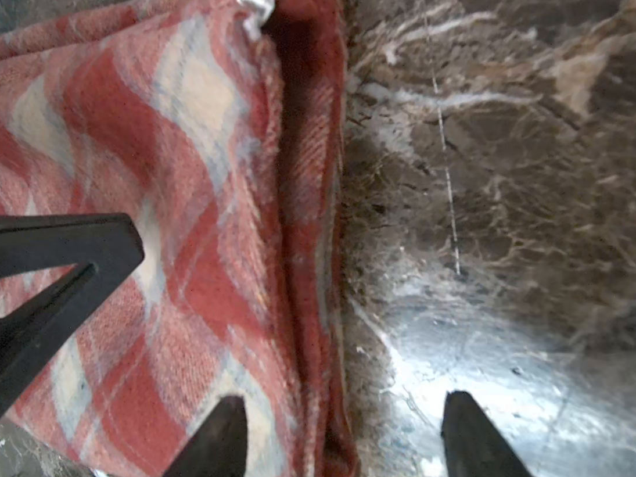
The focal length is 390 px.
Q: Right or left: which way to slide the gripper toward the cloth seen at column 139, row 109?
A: Left
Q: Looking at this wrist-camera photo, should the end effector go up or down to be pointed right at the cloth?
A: Up
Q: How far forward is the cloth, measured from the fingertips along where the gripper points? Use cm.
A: 8.1 cm
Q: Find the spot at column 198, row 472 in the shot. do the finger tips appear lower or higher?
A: Higher
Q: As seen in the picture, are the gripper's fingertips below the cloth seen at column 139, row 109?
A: Yes
